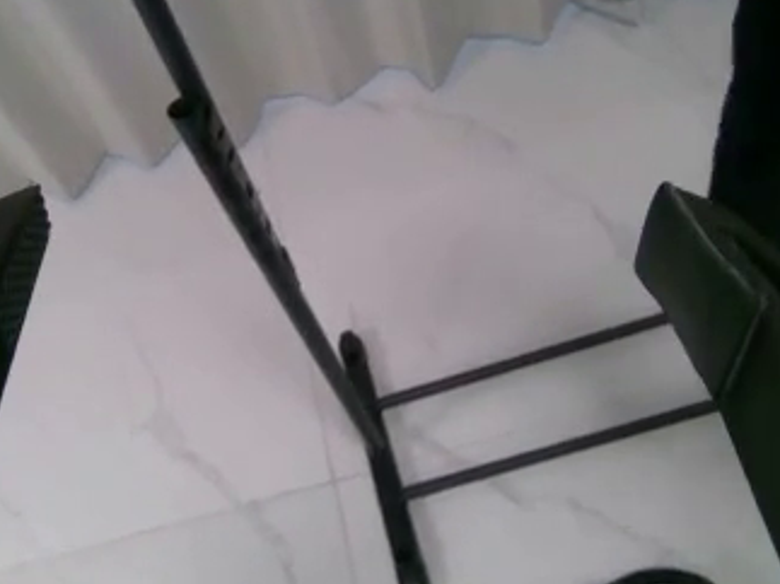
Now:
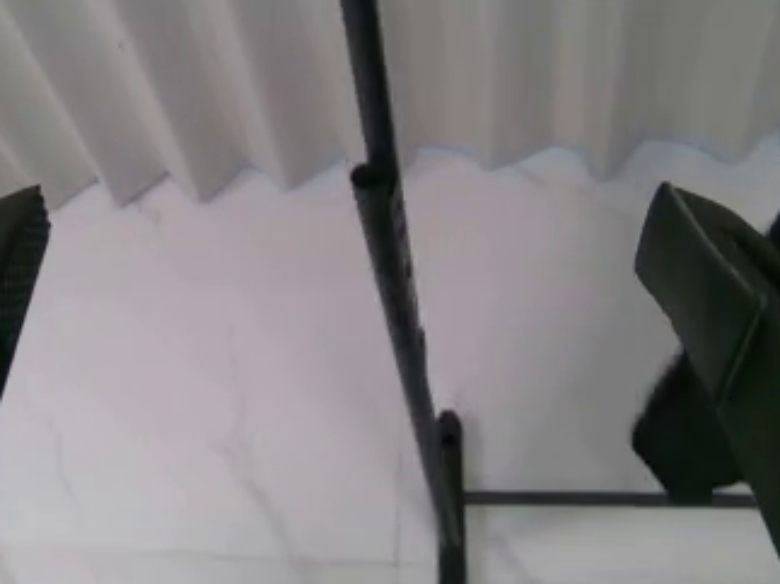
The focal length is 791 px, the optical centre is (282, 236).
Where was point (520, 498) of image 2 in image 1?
[426, 390]
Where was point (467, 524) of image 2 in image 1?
[387, 427]
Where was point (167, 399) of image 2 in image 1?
[85, 398]
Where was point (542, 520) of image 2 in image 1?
[450, 402]
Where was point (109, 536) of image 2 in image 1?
[62, 540]
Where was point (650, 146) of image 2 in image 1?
[467, 46]
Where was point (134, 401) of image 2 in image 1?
[53, 410]
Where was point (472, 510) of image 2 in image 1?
[388, 413]
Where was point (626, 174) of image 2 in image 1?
[453, 78]
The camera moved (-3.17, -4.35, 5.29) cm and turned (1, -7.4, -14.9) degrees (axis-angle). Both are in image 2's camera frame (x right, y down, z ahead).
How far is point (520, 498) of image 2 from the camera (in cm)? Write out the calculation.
Same point in image 1: (426, 390)
Lens distortion: small
Without the rotation = (426, 390) rotated by (-1, 7.4, 14.9) degrees = (486, 455)
Parallax in y = 455 - 498 = -43 px
Pixels from centre = 455 - 236 = 219 px
Depth = (focal length · move down - pixels from centre · move ahead) / parallax = (791 · (-4.35) - 219 · 5.29) / (-43) = (-3440.85 - 1158.51) / (-43) = -4599.36 / (-43) = 107.0 cm
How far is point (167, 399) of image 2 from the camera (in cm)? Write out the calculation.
Same point in image 1: (85, 398)
Lens distortion: small
Without the rotation = (85, 398) rotated by (-1, 7.4, 14.9) degrees = (154, 366)
Parallax in y = 366 - 399 = -33 px
Pixels from centre = 366 - 236 = 130 px
Depth = (focal length · move down - pixels from centre · move ahead) / parallax = (791 · (-4.35) - 130 · 5.29) / (-33) = (-3440.85 - 687.7) / (-33) = -4128.55 / (-33) = 125.1 cm
